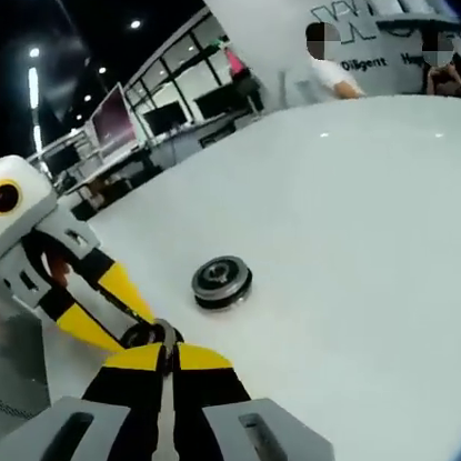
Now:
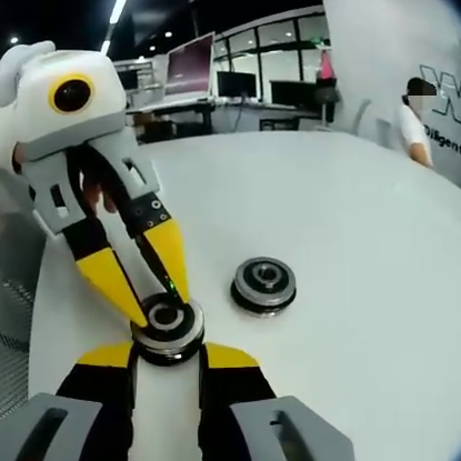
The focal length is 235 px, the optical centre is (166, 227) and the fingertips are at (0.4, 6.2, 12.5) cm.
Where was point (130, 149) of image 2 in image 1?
[67, 221]
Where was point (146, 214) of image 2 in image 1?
[95, 267]
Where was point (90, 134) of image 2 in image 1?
[33, 222]
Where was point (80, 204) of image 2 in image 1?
[45, 279]
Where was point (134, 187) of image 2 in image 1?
[80, 249]
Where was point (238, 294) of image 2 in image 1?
[199, 299]
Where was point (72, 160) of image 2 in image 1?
[28, 247]
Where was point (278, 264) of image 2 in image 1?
[225, 259]
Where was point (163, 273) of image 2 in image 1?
[125, 307]
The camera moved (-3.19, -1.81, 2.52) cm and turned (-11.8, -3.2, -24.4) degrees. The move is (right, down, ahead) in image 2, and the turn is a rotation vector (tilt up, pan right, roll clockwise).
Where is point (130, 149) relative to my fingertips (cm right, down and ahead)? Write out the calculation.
Match in image 1: (67, 221)
Lens distortion: too large to triangulate
Depth ≈ 15.0 cm
Right of the camera ≈ -2.4 cm
Down from the camera ≈ -5.3 cm
From the fingertips = (right, down, depth) - fingertips = (-2.4, -5.3, 15.0) - (0.4, 6.2, 12.5) = (-2.8, -11.5, 2.5) cm
Between the fingers? no
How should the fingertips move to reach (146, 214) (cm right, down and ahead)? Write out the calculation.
Match in image 1: (95, 267)
Lens distortion: too large to triangulate
Depth ≈ 13.5 cm
Right of the camera = (x - centre x) * depth / focal length = (146 - 166) * 13.5 / 235 = -1.1 cm
Down from the camera = (y - centre y) * depth / focal length = (214 - 227) * 13.5 / 235 = -0.7 cm
From the fingertips = (right, down, depth) - fingertips = (-1.1, -0.7, 13.5) - (0.4, 6.2, 12.5) = (-1.5, -6.9, 1.0) cm
Between the fingers? no
